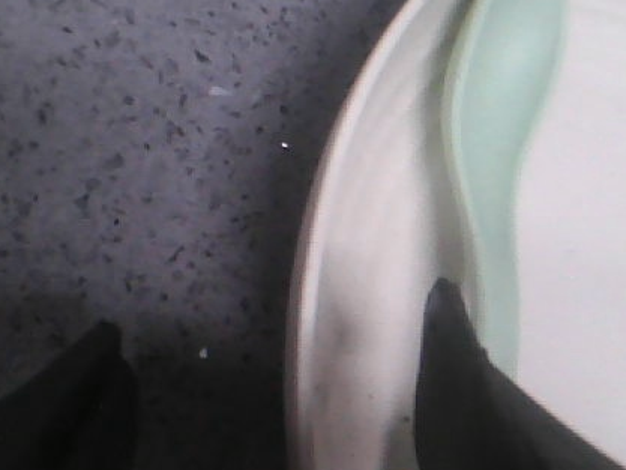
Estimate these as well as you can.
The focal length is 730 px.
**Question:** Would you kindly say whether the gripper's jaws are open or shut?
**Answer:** Open

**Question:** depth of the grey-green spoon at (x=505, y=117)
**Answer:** The camera is 0.174 m from the grey-green spoon at (x=505, y=117).

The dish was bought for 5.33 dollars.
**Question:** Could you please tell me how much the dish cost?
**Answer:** 5.33 dollars

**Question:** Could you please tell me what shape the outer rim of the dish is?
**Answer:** Curved, like an arc

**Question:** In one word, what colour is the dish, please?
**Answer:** White

